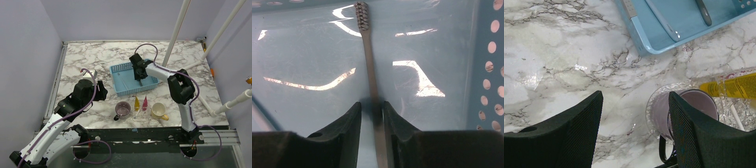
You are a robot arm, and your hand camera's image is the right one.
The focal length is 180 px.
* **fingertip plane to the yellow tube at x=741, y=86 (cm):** 7.9
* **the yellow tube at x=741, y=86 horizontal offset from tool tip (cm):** right 15.4
